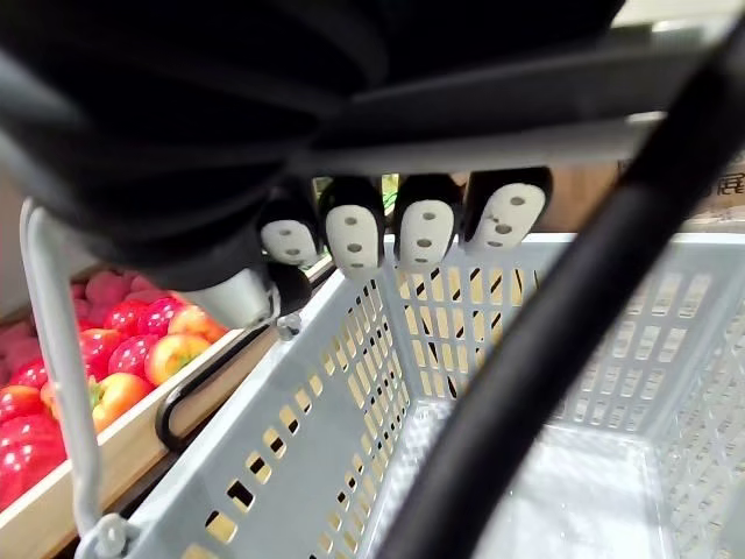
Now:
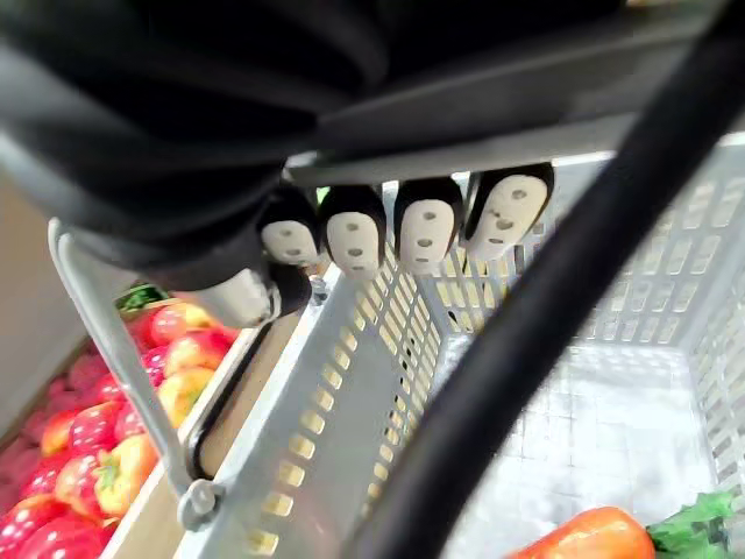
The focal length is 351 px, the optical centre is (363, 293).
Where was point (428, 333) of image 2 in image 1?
[398, 392]
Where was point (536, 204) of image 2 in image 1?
on the gripper
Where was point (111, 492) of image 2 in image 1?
hidden
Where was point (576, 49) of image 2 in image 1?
on the gripper
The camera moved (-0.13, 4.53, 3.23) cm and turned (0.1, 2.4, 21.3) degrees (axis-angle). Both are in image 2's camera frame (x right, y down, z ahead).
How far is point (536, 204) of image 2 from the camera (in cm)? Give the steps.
Match in image 1: it moves with the camera, so can't triangulate
Depth: about 8.1 cm
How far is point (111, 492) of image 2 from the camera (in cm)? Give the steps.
Match in image 1: hidden, so can't triangulate
Depth: about 37.0 cm
